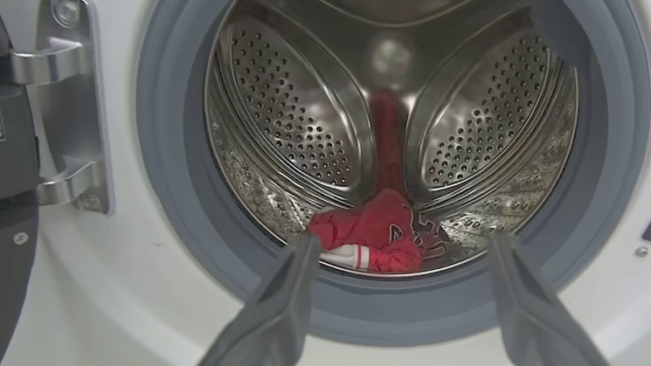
By my estimate, the clothes located at (377, 234) are 0.56 m from the camera.
Between the clothes located at (377, 234) and the point at (621, 107), the distance is 0.35 m.
Along the camera's viewing axis, the point at (550, 319) is 0.07 m out.
The camera sees the point at (598, 278) at a depth of 0.31 m.
Relative to the point at (614, 56), the point at (450, 159) is further back by 0.47 m.
Looking through the camera, the point at (621, 107) is about 0.25 m away.
Along the camera's viewing axis, the point at (300, 313) is 0.09 m out.
The actual distance between the point at (259, 231) and the point at (614, 56) is close to 0.33 m.
